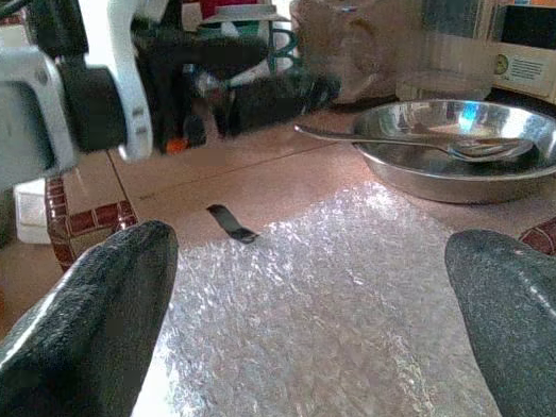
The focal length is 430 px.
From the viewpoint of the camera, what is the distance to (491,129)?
0.360m

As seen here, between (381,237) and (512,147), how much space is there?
0.171m

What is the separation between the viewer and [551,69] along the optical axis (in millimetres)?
379

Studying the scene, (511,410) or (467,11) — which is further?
(467,11)

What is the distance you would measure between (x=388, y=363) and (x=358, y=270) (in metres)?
0.059

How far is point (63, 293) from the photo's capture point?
66 mm

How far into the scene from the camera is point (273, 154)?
0.386 metres

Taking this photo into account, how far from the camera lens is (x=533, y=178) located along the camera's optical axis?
0.265 meters

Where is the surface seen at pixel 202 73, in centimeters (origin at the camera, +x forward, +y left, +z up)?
(21.3, 3.8, 6.7)

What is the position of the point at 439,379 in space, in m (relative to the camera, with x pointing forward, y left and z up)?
(0.157, -0.060, -0.063)

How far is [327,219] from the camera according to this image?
0.263 meters

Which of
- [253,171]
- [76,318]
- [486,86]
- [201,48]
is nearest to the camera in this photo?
[76,318]

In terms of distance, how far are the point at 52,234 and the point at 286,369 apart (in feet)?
0.743

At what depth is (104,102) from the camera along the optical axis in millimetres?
190

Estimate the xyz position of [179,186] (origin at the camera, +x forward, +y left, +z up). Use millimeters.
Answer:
(347, 80, 18)

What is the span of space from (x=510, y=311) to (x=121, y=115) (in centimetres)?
17.6

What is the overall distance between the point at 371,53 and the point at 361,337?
33.4cm

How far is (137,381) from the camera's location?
78 millimetres

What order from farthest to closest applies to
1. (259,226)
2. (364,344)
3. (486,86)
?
(486,86), (259,226), (364,344)

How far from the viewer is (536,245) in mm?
258

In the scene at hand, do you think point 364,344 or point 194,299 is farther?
point 194,299

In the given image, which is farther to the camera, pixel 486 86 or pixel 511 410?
pixel 486 86

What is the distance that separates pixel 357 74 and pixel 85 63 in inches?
12.09
